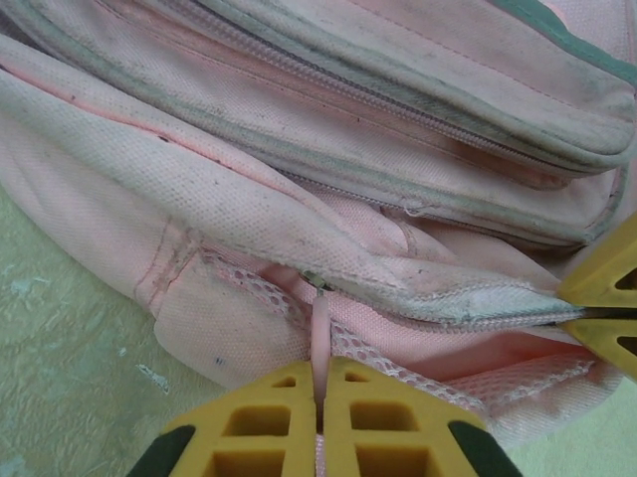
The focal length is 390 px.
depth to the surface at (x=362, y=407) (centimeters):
7.2
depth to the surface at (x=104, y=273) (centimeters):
10.8
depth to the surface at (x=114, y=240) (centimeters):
10.4
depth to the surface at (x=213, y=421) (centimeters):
6.5
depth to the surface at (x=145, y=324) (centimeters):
11.8
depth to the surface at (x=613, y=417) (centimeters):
18.7
